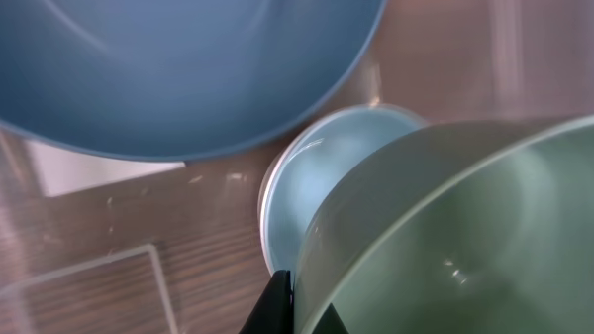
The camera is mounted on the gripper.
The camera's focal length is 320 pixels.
which one is more distant the spot at pixel <499, 170> or the spot at pixel <126, 271>
Reply in plain English.
Comparing how far the spot at pixel <499, 170> and the spot at pixel <126, 271> are from the camera, the farther is the spot at pixel <126, 271>.
which one is more distant the spot at pixel <457, 108> or the spot at pixel <193, 45>
Reply in plain English.
Comparing how far the spot at pixel <457, 108> and the spot at pixel <193, 45> are from the camera, the farther is the spot at pixel <457, 108>.
Depth reading at the spot at pixel <304, 16>? I need it in mm. Reply in plain English.
From where the picture was taken, the spot at pixel <304, 16> is about 205 mm away.
Find the distance between the spot at pixel <227, 74> and the spot at pixel <457, 108>. I need it in mm. Reply in plain English.
In the real scene, the spot at pixel <227, 74> and the spot at pixel <457, 108> are separated by 200 mm, point to point.
If you measured straight from the spot at pixel <126, 271> to the spot at pixel <263, 268> with a ruler, what would you get? I need it in mm. Reply in plain English.
The real-world distance between the spot at pixel <126, 271> and the spot at pixel <263, 268> is approximately 85 mm.
What's the distance from my viewpoint to the spot at pixel <227, 74>? I need it in mm. Reply in plain English.
The photo places the spot at pixel <227, 74> at a depth of 200 mm.
camera to the spot at pixel <263, 268> distance pls
I need it in mm. Reply in plain English.
The camera sees the spot at pixel <263, 268> at a depth of 219 mm.
